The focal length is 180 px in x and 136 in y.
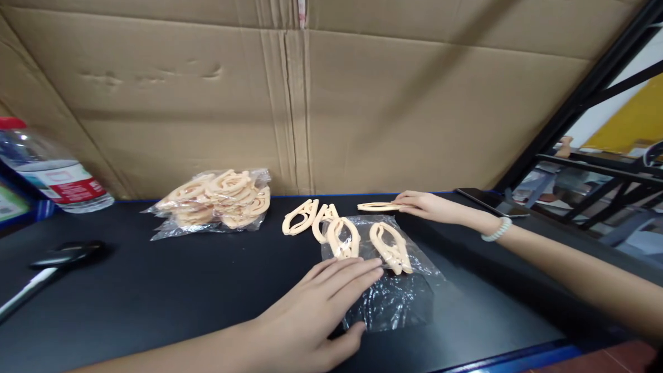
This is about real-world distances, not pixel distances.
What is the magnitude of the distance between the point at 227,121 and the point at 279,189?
23.3 cm

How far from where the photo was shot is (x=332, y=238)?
32.1 centimetres

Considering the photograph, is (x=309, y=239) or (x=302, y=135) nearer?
(x=309, y=239)

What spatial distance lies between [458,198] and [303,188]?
0.472m

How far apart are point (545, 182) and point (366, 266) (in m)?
2.417

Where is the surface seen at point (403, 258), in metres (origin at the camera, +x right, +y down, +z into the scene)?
(0.114, 0.151, 0.283)

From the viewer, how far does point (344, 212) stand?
16.30 inches

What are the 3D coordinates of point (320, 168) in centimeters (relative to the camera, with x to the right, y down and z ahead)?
(-2.6, -5.8, 44.0)

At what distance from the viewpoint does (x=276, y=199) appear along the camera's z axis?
0.452 m

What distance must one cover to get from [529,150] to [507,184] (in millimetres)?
151

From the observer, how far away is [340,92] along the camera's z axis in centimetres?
32.5

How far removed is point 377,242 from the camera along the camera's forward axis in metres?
0.321

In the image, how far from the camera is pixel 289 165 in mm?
439

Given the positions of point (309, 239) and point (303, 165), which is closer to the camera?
point (309, 239)

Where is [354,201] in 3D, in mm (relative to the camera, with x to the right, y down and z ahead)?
(58, 48, 440)

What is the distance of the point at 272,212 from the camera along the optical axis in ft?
1.292

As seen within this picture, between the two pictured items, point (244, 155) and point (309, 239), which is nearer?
point (309, 239)

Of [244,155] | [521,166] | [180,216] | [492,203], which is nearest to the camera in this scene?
[180,216]

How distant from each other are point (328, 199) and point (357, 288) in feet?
0.880

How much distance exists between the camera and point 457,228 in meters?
0.375

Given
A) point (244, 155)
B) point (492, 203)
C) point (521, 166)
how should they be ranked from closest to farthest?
point (244, 155) < point (521, 166) < point (492, 203)

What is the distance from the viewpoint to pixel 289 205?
419 mm

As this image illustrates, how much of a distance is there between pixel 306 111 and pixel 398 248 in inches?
15.02
